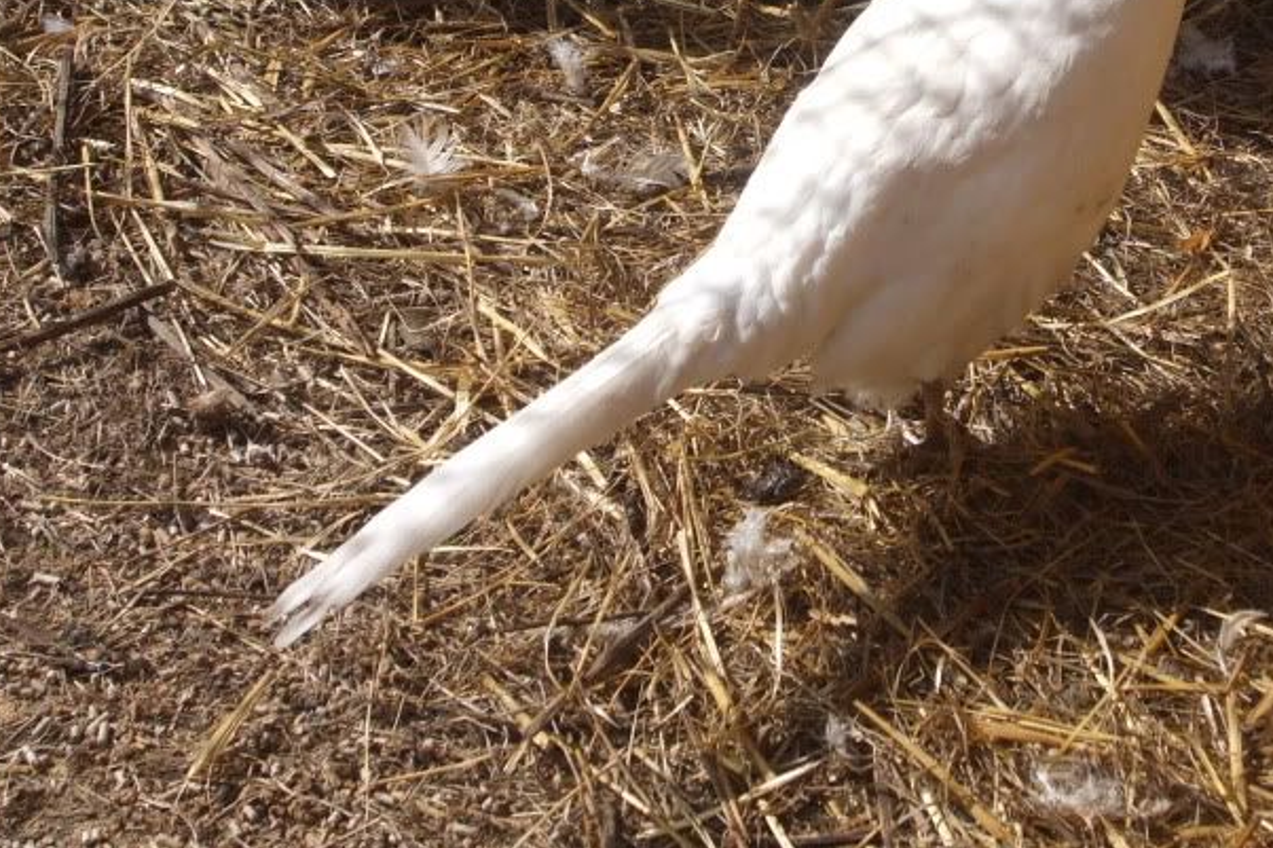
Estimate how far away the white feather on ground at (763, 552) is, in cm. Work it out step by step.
Endpoints: (755, 506), (755, 592)
Actual span ≈ 11.2 cm
Span in the image = 592 - 506 = 86 px
Focal length ≈ 2050 px
Distance from the camera = focal length · actual span / span in the image = 2050 · 11.2 / 86 = 267.0 cm
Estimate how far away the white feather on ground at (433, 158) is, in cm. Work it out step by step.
Endpoints: (399, 155), (468, 155)
Actual span ≈ 11.4 cm
Span in the image = 468 - 399 = 69 px
Distance from the camera = focal length · actual span / span in the image = 2050 · 11.4 / 69 = 338.7 cm
